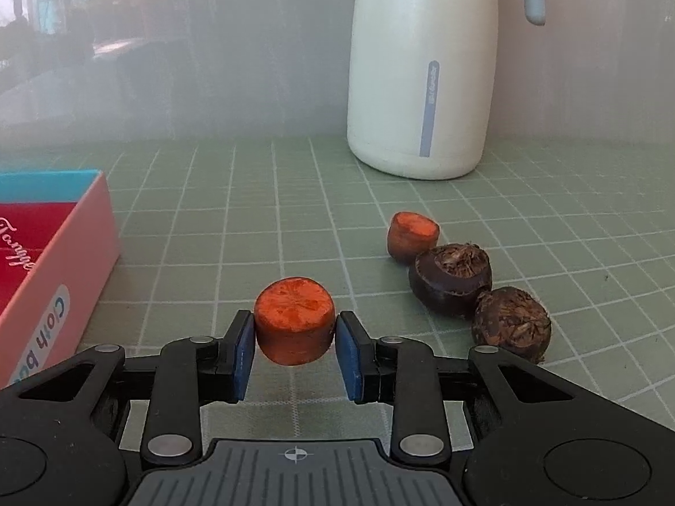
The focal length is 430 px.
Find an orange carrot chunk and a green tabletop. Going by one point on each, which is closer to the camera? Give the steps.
Orange carrot chunk: pixel (295, 328), depth ≈ 13.1 cm
Green tabletop: pixel (584, 235), depth ≈ 26.9 cm
Comparison: 13.1 < 26.9
Closer: orange carrot chunk
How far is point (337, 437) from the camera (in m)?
0.15
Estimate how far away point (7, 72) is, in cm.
39.0
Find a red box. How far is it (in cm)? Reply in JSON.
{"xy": [90, 258], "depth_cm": 20.6}
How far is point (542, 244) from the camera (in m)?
0.26
